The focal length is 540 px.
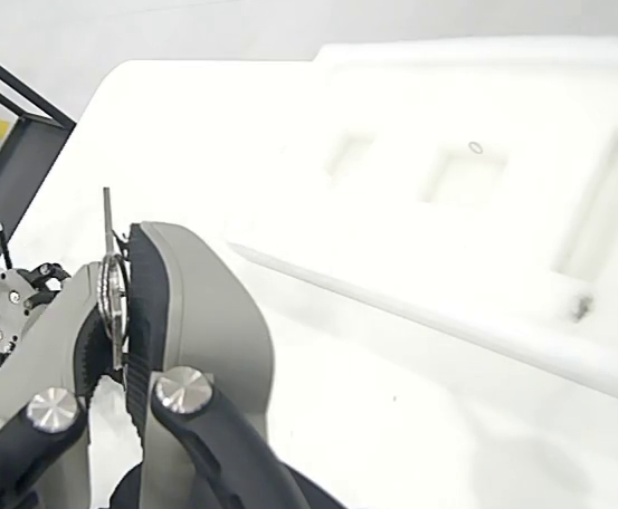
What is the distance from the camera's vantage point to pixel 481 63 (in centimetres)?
43.2

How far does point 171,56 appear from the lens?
5.622 ft

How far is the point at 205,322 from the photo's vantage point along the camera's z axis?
9.8 cm

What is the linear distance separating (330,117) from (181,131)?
0.210 meters

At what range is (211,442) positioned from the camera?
78 mm

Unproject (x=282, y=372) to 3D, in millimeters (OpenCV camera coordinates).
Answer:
(-22, 95, 445)

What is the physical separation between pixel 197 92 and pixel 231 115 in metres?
0.075

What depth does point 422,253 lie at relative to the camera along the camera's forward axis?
399mm

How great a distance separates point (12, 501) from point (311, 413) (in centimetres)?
36.5

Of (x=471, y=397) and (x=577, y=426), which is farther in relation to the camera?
(x=471, y=397)

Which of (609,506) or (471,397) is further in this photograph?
(471,397)

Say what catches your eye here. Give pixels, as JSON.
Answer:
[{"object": "key", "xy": [107, 233]}]

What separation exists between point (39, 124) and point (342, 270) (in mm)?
1121

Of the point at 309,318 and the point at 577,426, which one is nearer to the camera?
the point at 577,426

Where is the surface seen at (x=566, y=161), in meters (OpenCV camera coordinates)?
(0.155, -0.058, 0.386)

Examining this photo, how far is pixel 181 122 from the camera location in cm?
62.2

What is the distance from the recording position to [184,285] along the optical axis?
100 mm

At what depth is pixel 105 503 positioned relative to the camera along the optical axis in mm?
458
